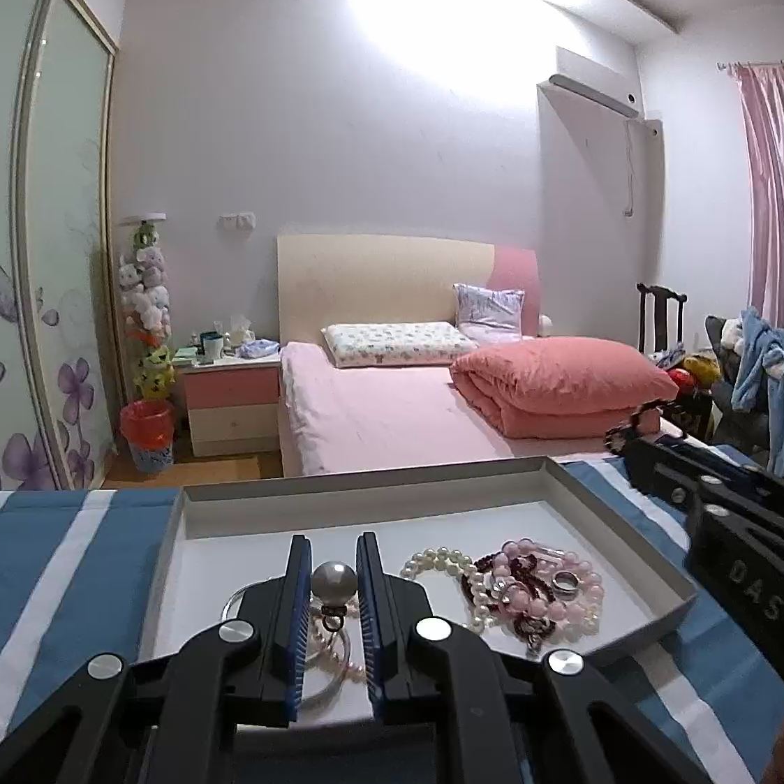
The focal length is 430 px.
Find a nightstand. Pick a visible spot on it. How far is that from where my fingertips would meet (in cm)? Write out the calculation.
Where the fingertips would meet: pixel (333, 551), depth ≈ 13.1 cm
Nightstand: pixel (232, 397), depth ≈ 189.7 cm
Forward = object depth - fingertip depth = 189.7 - 13.1 = 176.6 cm
Right of the fingertips ≈ -45.7 cm
Down from the fingertips ≈ -22.3 cm
Total distance = √(forward² + right² + down²) = √(176.6² + (-45.7)² + (-22.3)²) = 183.8 cm
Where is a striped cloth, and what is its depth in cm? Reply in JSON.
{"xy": [11, 589], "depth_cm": 23.6}
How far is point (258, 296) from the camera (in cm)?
206.0
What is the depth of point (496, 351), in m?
1.315
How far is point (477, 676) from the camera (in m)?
0.063
